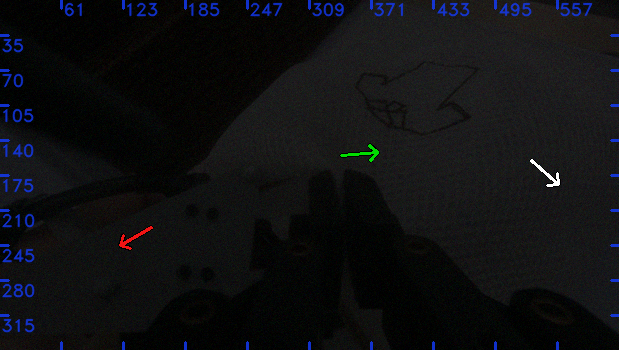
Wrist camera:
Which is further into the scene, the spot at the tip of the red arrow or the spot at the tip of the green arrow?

spot at the tip of the green arrow

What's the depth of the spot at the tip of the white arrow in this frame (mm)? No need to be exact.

127

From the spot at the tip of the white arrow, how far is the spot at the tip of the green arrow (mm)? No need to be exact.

74

